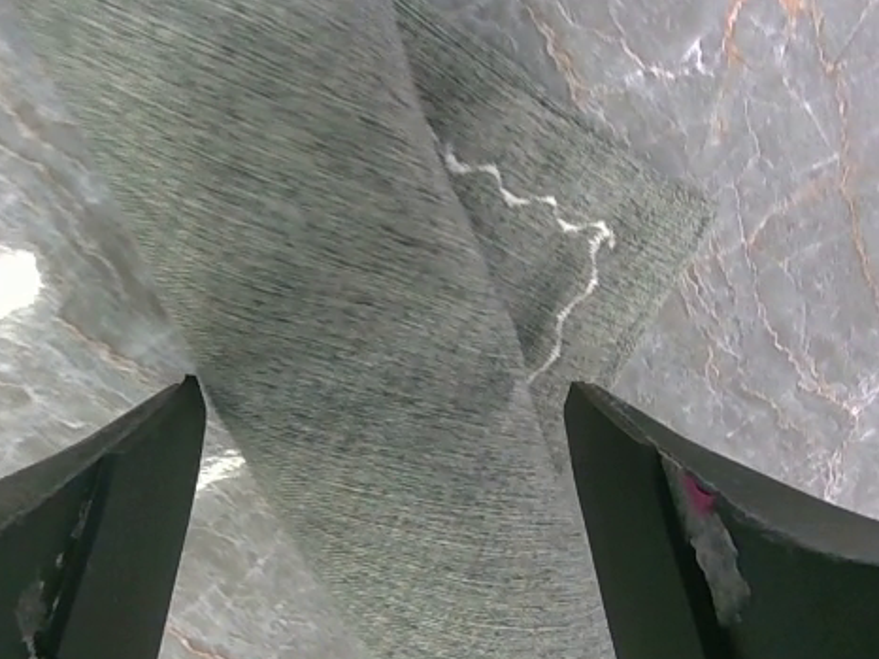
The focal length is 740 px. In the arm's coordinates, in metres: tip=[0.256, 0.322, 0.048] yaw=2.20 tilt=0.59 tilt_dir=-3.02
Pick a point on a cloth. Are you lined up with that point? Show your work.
Cloth: pixel (331, 170)
Going straight down, the gripper lands at: (371, 382)
Offset right in the image ≈ -0.009 m
Offset up in the image ≈ 0.046 m
Image right, in the arm's axes = (cos(yaw), sin(yaw)) = (cos(2.20), sin(2.20)) = (-0.589, 0.808)
Image up, in the arm's axes = (-sin(yaw), cos(yaw)) = (-0.808, -0.589)
Move = offset right × image right + offset up × image up = -0.009 × (-0.589, 0.808) + 0.046 × (-0.808, -0.589) = (-0.032, -0.034) m
Target = tip + move = (0.256, 0.322) + (-0.032, -0.034) = (0.224, 0.288) m
Length of the move = √((-0.032)² + (-0.034)²) = 0.047 m
Lined up (within 0.02 m)? 0.047 ≥ 0.02, so no
